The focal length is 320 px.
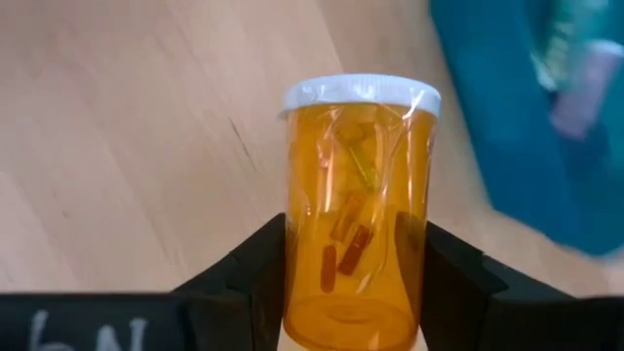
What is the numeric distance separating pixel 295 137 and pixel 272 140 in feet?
0.34

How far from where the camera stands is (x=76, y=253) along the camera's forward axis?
166 millimetres

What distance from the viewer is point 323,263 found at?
0.07 meters

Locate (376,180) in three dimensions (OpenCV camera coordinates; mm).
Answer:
(15, 2, 75)

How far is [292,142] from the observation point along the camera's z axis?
0.08 metres

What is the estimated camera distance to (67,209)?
16.4 centimetres

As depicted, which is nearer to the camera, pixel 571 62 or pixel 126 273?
pixel 126 273

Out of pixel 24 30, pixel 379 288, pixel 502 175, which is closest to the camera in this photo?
pixel 379 288

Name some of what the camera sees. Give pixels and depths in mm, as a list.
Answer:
- orange bottle [356,204]: 75 mm

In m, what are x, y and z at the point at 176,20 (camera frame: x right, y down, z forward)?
(-0.073, -0.082, 0.168)

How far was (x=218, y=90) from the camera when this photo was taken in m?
0.17

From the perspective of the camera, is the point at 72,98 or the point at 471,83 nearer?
the point at 72,98

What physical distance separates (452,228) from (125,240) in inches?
8.01

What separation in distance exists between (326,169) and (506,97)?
14.7cm

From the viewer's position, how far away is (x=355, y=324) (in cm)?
7.4

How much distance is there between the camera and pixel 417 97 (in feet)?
0.25

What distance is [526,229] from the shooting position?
227 millimetres

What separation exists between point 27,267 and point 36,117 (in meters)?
0.08
